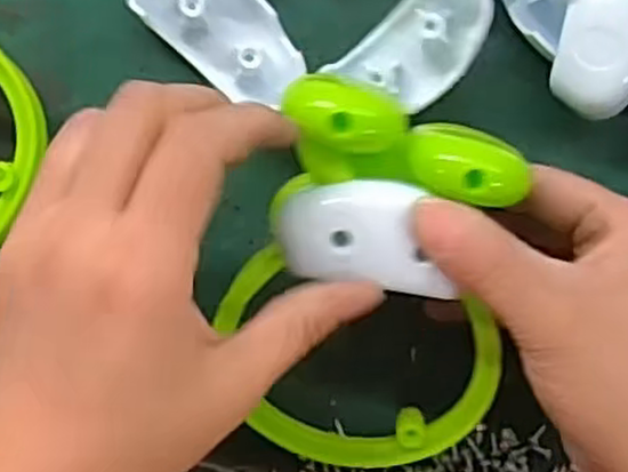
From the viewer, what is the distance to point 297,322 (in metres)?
0.244

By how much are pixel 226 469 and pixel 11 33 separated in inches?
7.10

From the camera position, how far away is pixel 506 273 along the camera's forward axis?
25.0 cm

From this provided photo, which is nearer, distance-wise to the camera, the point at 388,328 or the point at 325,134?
the point at 325,134

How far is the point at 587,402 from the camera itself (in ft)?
0.816

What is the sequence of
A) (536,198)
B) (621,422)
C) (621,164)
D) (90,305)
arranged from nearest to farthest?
(90,305)
(621,422)
(536,198)
(621,164)

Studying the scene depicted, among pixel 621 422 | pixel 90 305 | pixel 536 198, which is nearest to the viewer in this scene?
pixel 90 305

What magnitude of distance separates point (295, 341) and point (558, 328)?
77mm

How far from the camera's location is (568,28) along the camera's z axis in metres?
0.300

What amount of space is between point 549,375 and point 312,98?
0.361ft

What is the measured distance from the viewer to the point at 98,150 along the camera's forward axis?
0.226 meters

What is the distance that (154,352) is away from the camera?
0.219 metres

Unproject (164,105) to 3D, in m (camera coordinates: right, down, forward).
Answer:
(-0.040, -0.035, 0.227)

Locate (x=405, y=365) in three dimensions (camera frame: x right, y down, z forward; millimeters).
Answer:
(36, 50, 328)

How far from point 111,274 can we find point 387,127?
100mm

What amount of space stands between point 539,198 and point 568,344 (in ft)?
0.197

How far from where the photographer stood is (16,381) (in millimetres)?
228

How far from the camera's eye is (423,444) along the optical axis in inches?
11.74

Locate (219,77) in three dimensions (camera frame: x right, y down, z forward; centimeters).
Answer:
(-3.5, -5.8, 31.2)

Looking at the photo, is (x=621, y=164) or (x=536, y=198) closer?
(x=536, y=198)

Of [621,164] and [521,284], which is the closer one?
[521,284]

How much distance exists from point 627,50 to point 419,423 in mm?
149

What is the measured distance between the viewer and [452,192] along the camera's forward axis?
257mm
